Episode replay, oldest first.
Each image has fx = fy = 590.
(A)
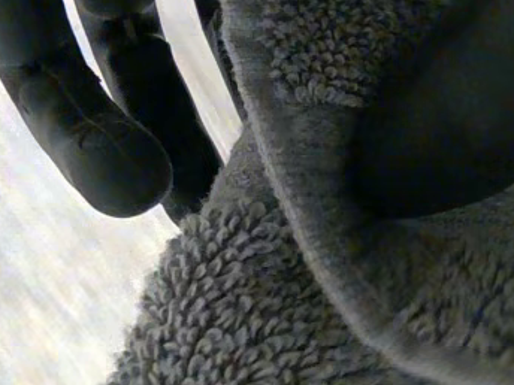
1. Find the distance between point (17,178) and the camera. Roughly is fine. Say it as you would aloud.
Sixty-five centimetres.
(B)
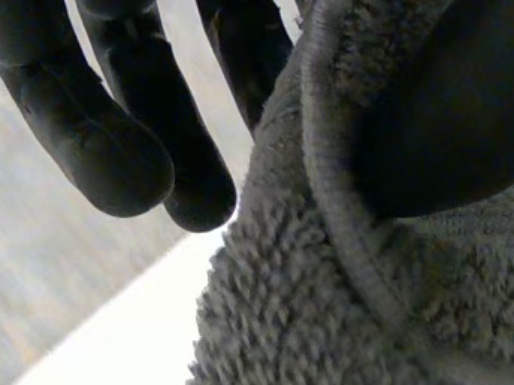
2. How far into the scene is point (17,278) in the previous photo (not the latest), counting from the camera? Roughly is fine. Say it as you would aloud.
Sixty-four centimetres.
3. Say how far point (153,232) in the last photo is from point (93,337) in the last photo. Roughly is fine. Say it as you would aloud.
Twelve centimetres.
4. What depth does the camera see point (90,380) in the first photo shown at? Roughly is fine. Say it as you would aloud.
Sixty-five centimetres.
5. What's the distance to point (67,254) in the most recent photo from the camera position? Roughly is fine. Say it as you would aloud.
Sixty-one centimetres.
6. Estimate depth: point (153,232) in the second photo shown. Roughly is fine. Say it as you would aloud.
Sixty-three centimetres.
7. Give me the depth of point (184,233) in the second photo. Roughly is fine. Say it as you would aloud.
Sixty-five centimetres.
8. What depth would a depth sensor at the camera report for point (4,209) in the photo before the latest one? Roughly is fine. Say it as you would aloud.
Sixty-five centimetres.
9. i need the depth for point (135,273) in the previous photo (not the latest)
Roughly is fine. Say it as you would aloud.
Sixty-seven centimetres.
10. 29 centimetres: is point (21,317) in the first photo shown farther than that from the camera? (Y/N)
Y.
